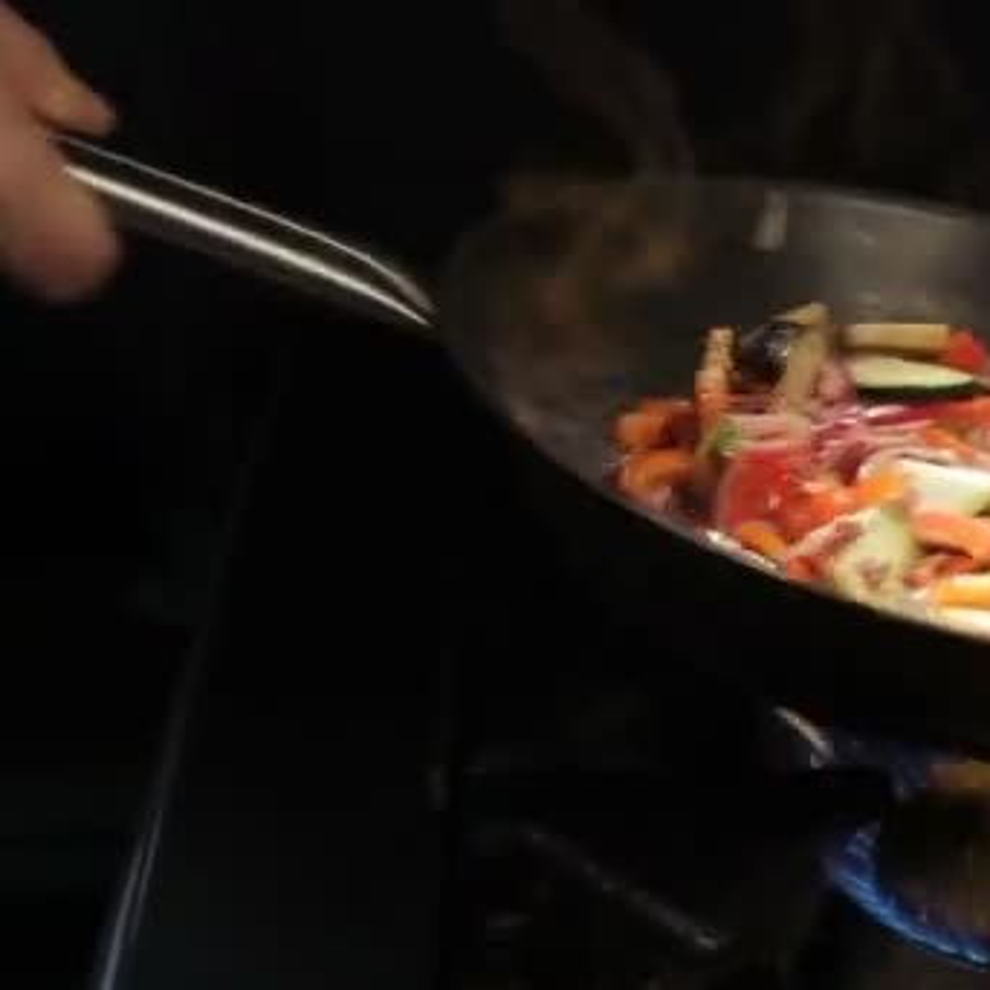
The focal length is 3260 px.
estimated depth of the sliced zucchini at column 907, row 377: 37.1in
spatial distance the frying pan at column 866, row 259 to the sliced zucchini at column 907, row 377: 2.2in
